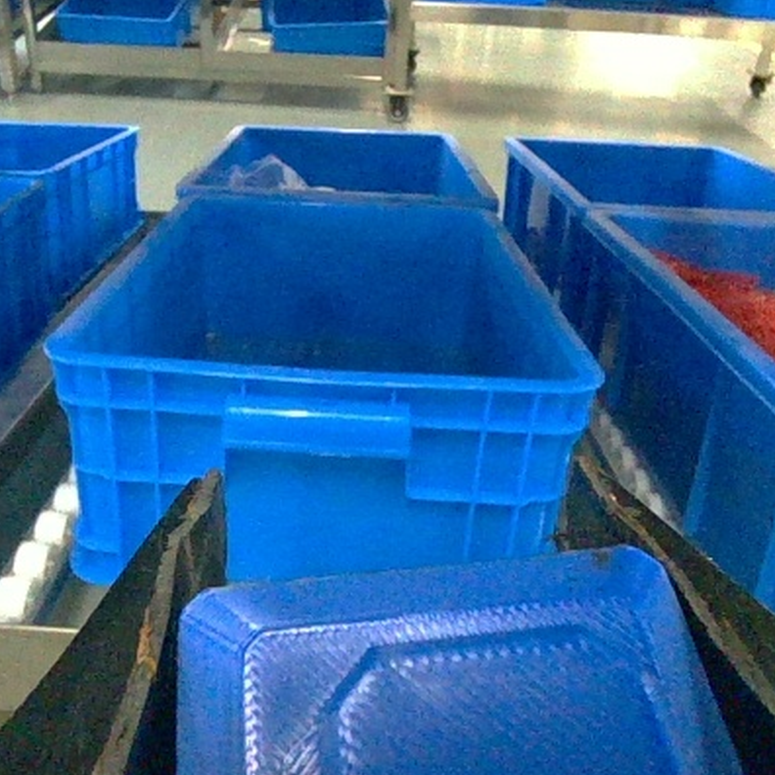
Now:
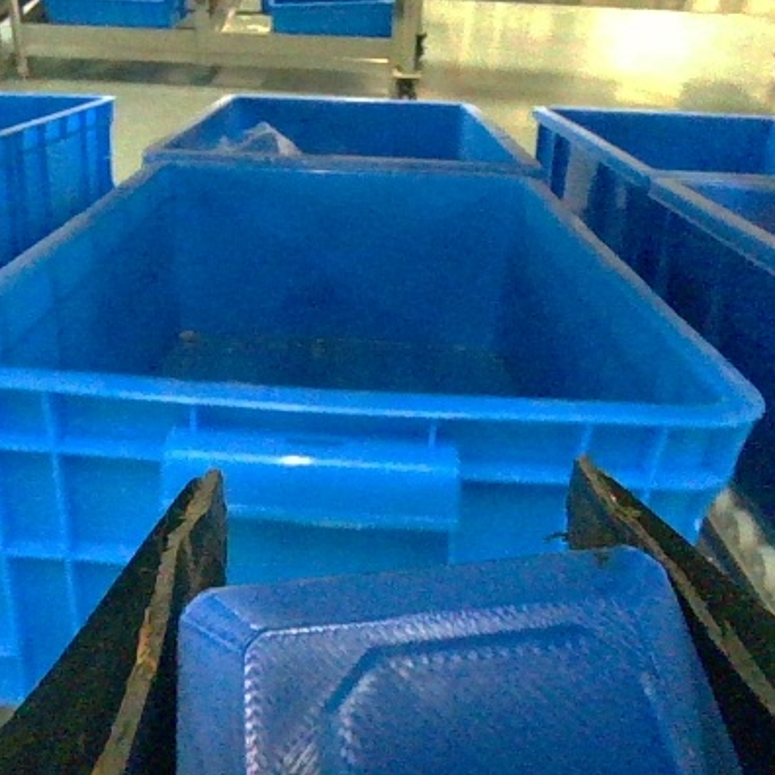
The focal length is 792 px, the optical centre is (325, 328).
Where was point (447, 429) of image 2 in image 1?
[402, 394]
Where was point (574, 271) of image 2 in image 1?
[511, 288]
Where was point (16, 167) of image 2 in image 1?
[65, 195]
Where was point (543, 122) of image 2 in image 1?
[511, 152]
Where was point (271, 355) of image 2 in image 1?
[279, 352]
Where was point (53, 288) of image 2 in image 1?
[128, 301]
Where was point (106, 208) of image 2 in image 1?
[159, 237]
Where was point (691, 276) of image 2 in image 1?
[611, 290]
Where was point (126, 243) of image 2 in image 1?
[170, 265]
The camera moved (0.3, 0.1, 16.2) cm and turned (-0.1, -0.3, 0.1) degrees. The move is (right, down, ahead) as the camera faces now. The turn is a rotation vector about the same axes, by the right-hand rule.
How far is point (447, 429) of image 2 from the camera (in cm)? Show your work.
Same point in image 1: (402, 394)
Lens distortion: small
With the camera's turn undone = (402, 394) rotated by (0.1, 0.3, -0.1) degrees = (406, 393)
Disparity in x = 406 - 447 = -41 px
Pixels from centre = 406 - 325 = 81 px
Depth = (focal length × move right - pixels from centre × move ahead) / disparity = (792 × 0.3 - 81 × 16.2) / (-41) = (237.6 - 1312.2) / (-41) = -1074.6 / (-41) = 26.2 cm
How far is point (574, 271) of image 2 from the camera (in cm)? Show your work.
Same point in image 1: (511, 288)
Lens distortion: small
With the camera's turn undone = (511, 288) rotated by (0.1, 0.3, -0.1) degrees = (515, 286)
Disparity in x = 515 - 574 = -59 px
Pixels from centre = 515 - 325 = 190 px
Depth = (focal length × move right - pixels from centre × move ahead) / disparity = (792 × 0.3 - 190 × 16.2) / (-59) = (237.6 - 3078) / (-59) = -2840.4 / (-59) = 48.1 cm
